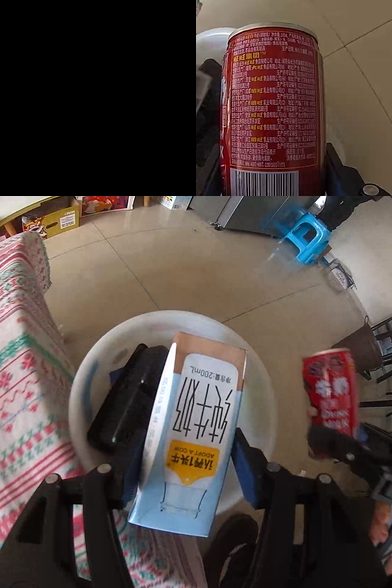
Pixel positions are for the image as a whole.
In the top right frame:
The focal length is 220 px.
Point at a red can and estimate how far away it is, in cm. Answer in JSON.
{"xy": [273, 120], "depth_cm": 8.5}
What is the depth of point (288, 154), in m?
0.083
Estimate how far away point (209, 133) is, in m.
0.227
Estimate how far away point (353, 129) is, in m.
0.430
